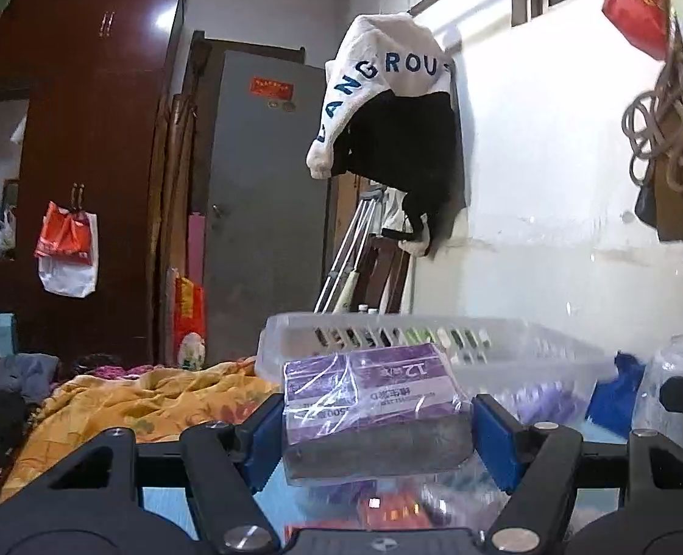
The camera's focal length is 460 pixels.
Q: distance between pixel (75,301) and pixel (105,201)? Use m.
0.53
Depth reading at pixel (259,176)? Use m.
2.65
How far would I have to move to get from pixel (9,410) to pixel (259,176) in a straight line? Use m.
2.04
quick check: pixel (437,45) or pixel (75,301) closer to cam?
pixel (437,45)
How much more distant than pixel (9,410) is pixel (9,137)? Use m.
1.25
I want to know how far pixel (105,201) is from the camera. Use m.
2.09
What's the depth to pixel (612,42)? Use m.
0.81
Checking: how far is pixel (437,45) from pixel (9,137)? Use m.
2.45
